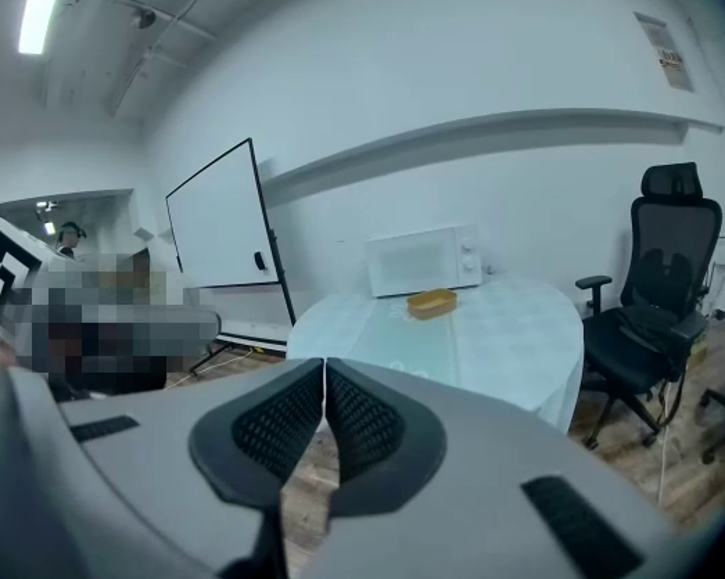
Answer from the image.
Pick the nearer of the surface at (307, 297) and the surface at (452, 236).
The surface at (452, 236)
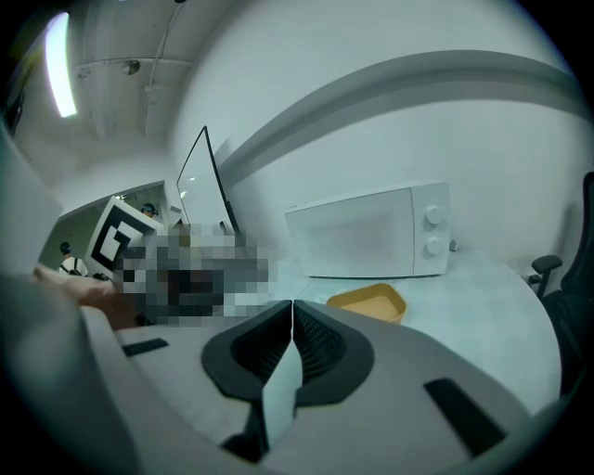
Pick the nearer of the container at (367, 301) and the surface at (195, 218).
The container at (367, 301)
